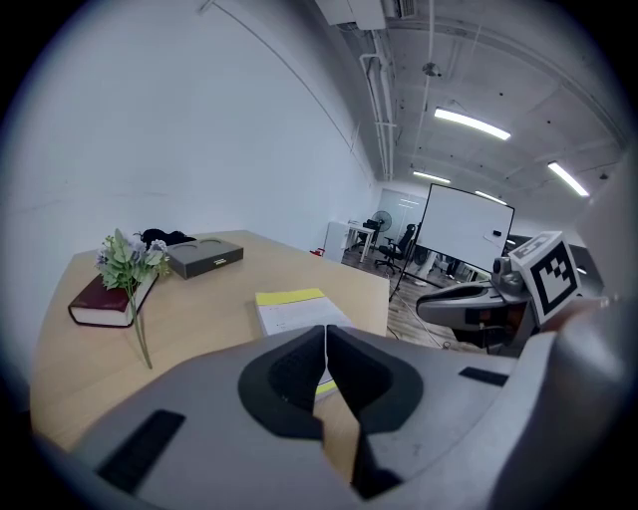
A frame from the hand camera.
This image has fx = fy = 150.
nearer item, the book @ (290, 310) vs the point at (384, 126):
book @ (290, 310)
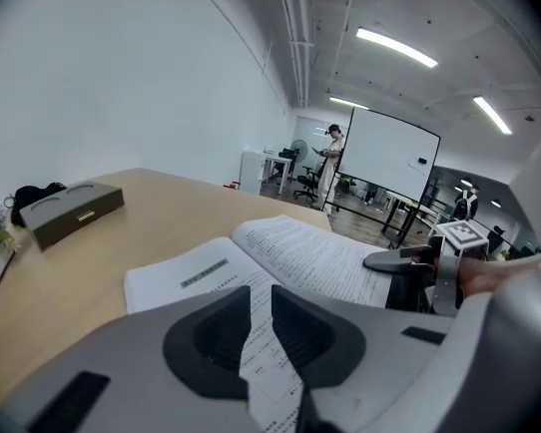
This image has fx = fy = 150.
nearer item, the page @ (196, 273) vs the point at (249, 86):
page @ (196, 273)
